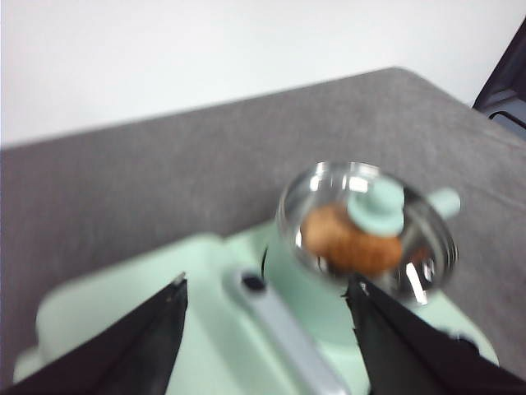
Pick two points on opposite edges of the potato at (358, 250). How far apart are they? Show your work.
True size ≈ 8.8 cm
Edge pixels: (304, 222), (393, 268)
Apparent size = √((393 − 304)² + (268 − 222)²) = 100 px
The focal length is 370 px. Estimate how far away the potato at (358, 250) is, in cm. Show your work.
Distance from the camera = focal length × true size / apparent size = 370 × 8.8 / 100 = 32.6 cm
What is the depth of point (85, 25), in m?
0.477
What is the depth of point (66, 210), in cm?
45.8
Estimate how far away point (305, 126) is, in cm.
68.2
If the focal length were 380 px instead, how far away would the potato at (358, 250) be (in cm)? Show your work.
Distance from the camera = focal length × true size / apparent size = 380 × 8.8 / 100 = 33.4 cm
